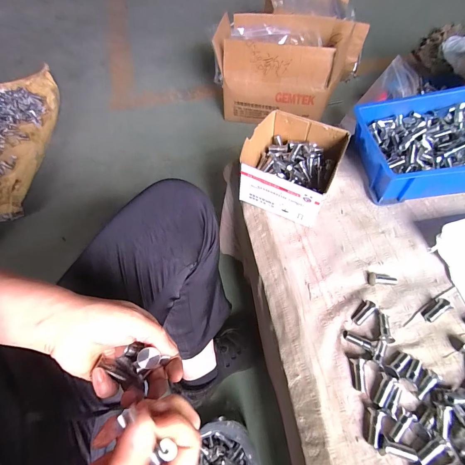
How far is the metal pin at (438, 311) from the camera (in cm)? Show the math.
Endpoints: (423, 319), (448, 300)
Actual size: about 4.0 cm
Size in the image = sqrt((448 - 423)^2 + (319 - 300)^2) = 31 px
Focal length: about 290 px
Distance from the camera = focal length * actual size / size in the image = 290 * 4.0 / 31 = 37.4 cm
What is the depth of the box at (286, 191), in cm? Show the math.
Endpoints: (306, 118), (269, 212)
Actual size: about 16.5 cm
Size in the image = sqrt((306 - 269)^2 + (212 - 118)^2) = 101 px
Distance from the camera = focal length * actual size / size in the image = 290 * 16.5 / 101 = 47.4 cm
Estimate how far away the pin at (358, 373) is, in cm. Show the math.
Endpoints: (359, 358), (358, 391)
Actual size: about 3.9 cm
Size in the image = sqrt((359 - 358)^2 + (391 - 358)^2) = 33 px
Distance from the camera = focal length * actual size / size in the image = 290 * 3.9 / 33 = 34.3 cm
